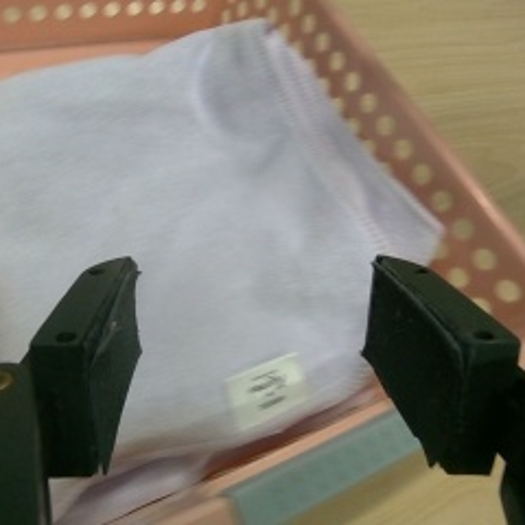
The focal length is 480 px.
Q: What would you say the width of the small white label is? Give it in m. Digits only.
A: 0.018
